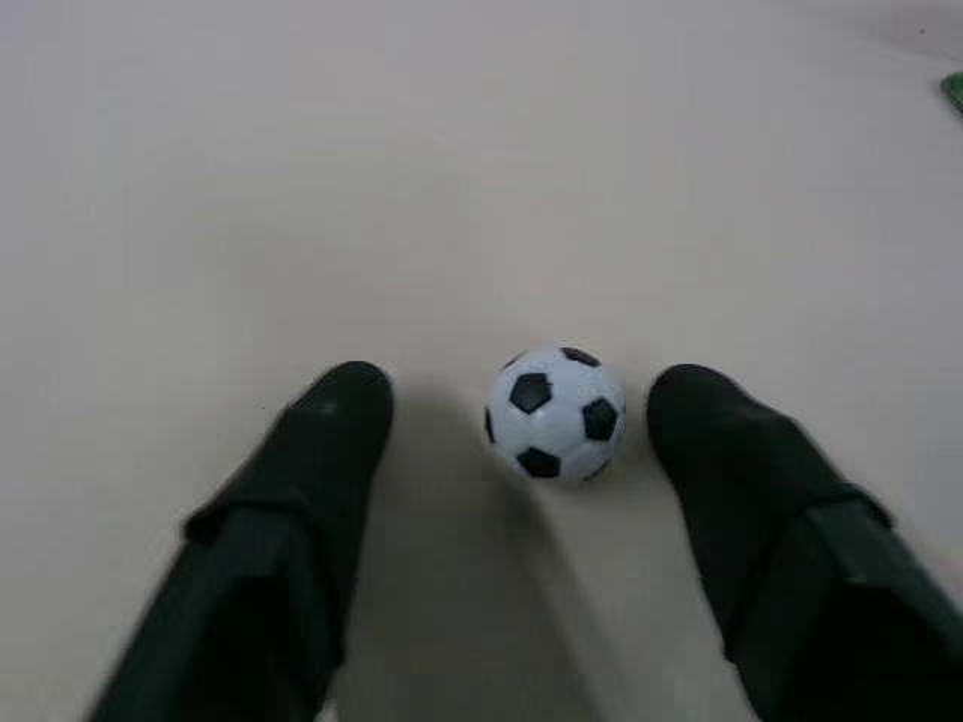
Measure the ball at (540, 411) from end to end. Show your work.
Actual size ≈ 2.2 cm
Edge pixels: (484, 407), (625, 418)
Apparent size = √((625 - 484)² + (418 - 407)²) = 141 px
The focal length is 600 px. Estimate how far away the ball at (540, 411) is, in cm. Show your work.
Depth = focal length · actual size / apparent size = 600 · 2.2 / 141 = 9.4 cm
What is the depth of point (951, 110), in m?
0.184
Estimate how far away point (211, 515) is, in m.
0.065
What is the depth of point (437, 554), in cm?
8.9
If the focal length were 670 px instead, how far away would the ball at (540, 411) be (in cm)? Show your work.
Depth = focal length · actual size / apparent size = 670 · 2.2 / 141 = 10.5 cm
